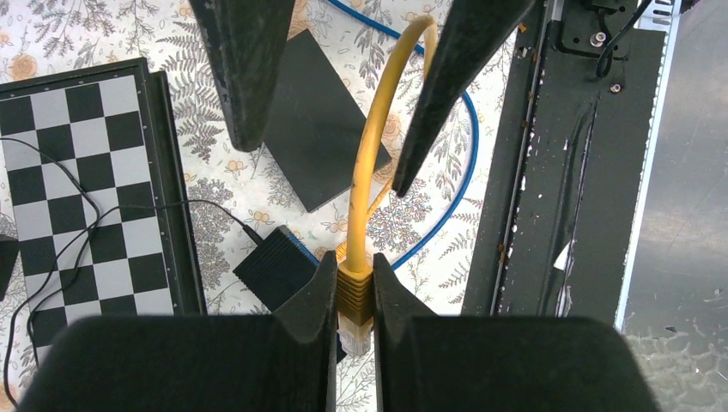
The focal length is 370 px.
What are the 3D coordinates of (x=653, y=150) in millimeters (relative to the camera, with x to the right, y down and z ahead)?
(300, -62, 381)

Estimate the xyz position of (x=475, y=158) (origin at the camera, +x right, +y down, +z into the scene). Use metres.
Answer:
(0.114, -0.054, 0.384)

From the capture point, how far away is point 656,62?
1.244ft

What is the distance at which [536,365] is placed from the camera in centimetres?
3.2

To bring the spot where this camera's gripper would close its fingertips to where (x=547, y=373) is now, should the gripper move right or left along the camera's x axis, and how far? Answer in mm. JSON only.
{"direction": "right", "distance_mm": 18}

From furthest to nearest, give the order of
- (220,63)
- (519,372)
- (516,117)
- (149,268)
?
(516,117) > (149,268) > (220,63) > (519,372)

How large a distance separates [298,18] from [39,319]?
15.87 inches

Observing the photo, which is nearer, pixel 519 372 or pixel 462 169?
pixel 519 372

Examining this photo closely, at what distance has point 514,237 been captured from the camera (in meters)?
0.386

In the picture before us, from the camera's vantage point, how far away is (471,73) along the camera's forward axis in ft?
0.269

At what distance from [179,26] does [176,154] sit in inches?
5.60

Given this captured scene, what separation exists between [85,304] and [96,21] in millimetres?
304

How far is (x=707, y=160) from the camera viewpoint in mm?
379

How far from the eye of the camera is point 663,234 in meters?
0.380

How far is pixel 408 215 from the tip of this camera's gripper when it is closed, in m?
0.245

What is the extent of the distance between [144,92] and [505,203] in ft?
1.257

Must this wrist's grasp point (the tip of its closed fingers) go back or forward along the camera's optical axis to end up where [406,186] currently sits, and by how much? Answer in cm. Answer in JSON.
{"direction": "back", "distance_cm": 3.7}

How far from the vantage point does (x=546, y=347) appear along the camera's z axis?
0.109 feet

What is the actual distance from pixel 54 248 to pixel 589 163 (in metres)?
0.548

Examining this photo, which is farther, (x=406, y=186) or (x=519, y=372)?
(x=406, y=186)

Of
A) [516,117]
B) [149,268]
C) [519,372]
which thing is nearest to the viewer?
[519,372]

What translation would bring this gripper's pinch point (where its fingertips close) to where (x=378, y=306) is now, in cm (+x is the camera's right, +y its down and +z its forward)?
(0.5, 0.5, -6.0)

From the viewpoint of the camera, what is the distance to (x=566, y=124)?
15.15 inches

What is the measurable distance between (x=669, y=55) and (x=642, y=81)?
0.131 ft

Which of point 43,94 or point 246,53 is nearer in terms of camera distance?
point 246,53

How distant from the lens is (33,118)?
0.364 m

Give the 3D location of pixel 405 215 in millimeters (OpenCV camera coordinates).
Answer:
(42, 6, 390)
